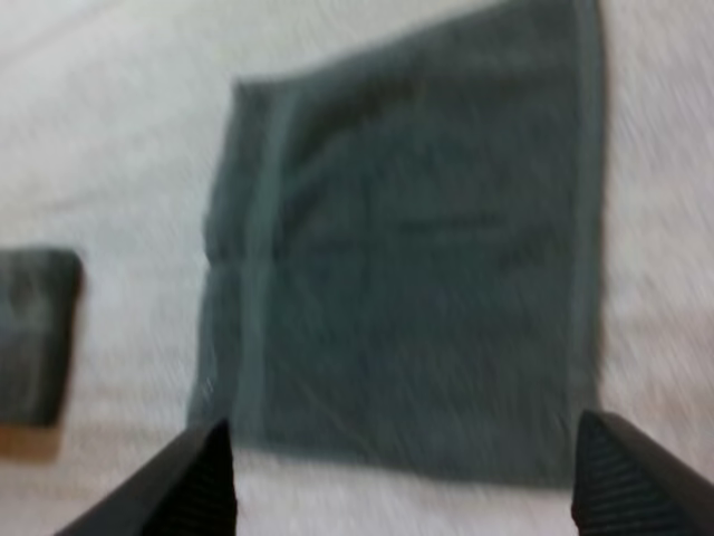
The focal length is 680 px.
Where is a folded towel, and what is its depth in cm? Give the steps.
Pixel: (35, 334)
Endpoints: (40, 249), (40, 424)
Apparent span = 424 - 249 = 175 px
Real span ≈ 14.7 cm
Depth = focal length × real span / apparent span = 680 × 14.7 / 175 = 57.1 cm
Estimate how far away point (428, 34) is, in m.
0.456
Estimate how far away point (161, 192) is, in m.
0.565
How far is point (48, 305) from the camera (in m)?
0.569
